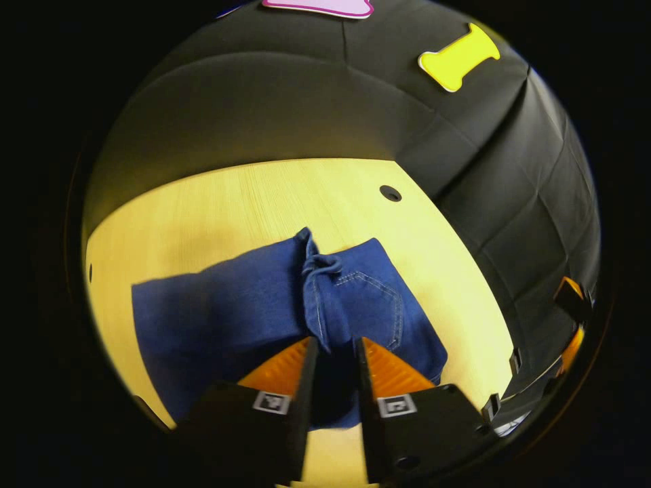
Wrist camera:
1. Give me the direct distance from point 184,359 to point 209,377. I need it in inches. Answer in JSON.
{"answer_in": 0.9}
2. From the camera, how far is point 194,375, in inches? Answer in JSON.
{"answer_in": 4.2}
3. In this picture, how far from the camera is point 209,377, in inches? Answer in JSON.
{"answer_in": 4.3}
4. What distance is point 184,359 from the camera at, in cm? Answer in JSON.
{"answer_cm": 11.1}
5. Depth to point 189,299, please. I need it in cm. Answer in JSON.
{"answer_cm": 13.9}
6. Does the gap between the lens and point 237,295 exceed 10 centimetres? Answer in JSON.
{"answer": true}
